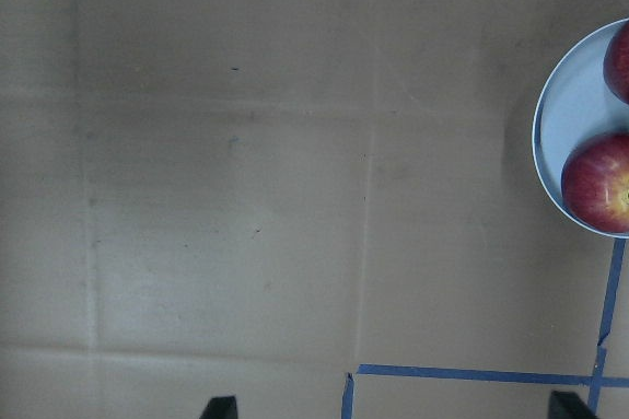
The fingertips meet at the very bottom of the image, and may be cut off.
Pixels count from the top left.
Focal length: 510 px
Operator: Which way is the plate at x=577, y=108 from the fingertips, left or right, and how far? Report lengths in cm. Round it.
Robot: right 18
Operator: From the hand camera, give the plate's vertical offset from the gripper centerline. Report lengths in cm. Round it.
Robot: up 13
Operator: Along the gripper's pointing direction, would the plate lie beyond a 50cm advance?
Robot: No
